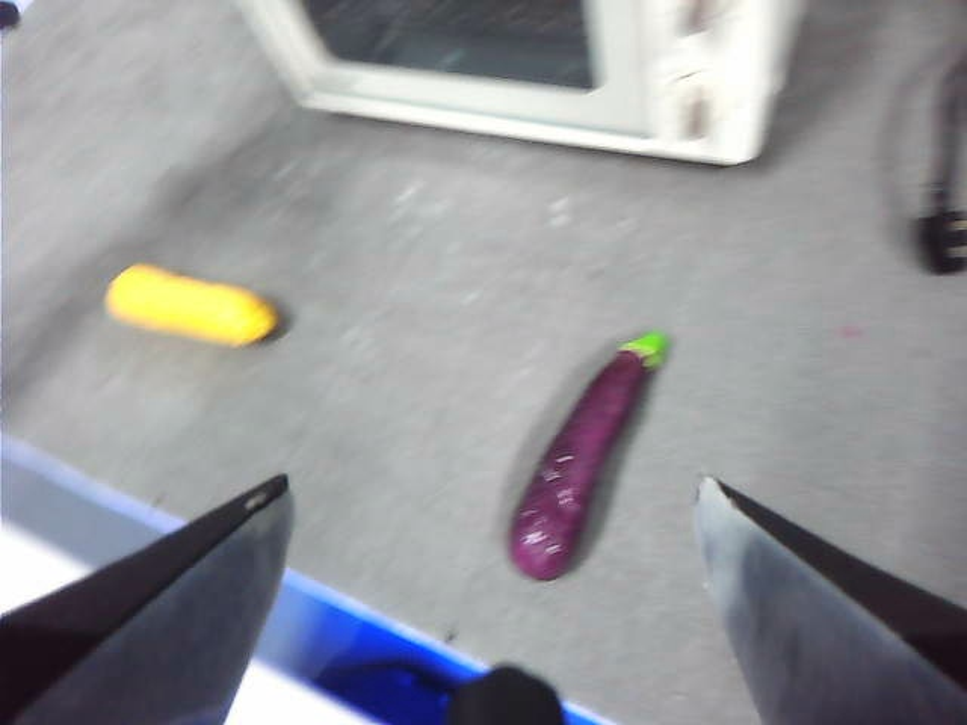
Q: Is a right pan the correct fix for the yellow corn cob being off-centre?
A: No.
Q: Would the left arm have the shorter reach to the yellow corn cob, if arms stood at the photo's left and right edges?
A: Yes.
